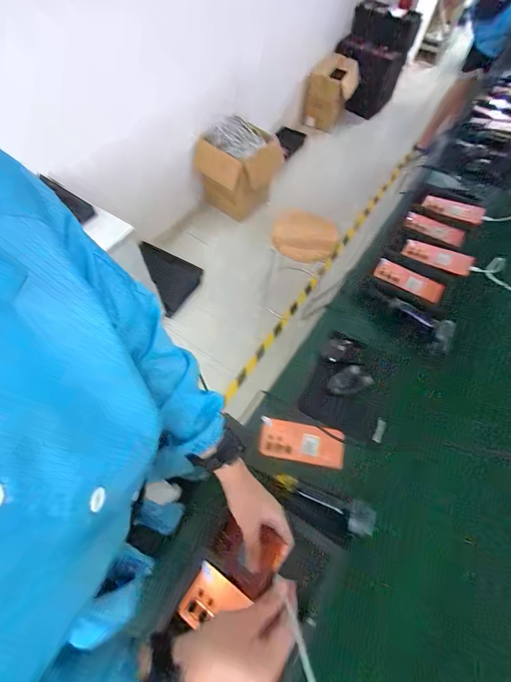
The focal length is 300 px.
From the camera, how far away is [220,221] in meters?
1.823

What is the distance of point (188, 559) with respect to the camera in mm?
491

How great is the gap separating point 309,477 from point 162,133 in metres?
1.941

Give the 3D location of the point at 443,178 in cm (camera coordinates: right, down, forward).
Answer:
(68.0, -58.7, 109.4)

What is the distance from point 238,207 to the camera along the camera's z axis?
5.673 ft

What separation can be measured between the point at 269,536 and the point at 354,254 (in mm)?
1899

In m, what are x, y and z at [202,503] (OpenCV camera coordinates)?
(-0.095, 0.292, 0.541)

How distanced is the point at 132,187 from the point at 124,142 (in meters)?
0.246

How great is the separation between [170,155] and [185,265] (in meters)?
0.716

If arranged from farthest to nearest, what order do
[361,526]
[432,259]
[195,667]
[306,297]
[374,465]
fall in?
[306,297]
[432,259]
[374,465]
[361,526]
[195,667]

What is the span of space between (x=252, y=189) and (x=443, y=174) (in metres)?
0.854

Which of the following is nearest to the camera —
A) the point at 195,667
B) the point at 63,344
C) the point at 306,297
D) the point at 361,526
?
the point at 63,344

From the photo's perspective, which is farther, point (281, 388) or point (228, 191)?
point (228, 191)

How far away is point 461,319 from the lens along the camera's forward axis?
27.21 inches

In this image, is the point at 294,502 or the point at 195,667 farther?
the point at 294,502

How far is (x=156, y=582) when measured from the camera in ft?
1.511

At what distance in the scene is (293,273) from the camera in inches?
69.12

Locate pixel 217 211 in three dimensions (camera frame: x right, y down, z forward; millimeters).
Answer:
(-227, -779, 1820)

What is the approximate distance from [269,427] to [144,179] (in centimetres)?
191.9

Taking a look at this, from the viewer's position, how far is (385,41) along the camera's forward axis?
2.016 m

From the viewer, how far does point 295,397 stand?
0.694m

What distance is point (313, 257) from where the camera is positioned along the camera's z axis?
1.269 m

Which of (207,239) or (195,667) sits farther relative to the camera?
(207,239)
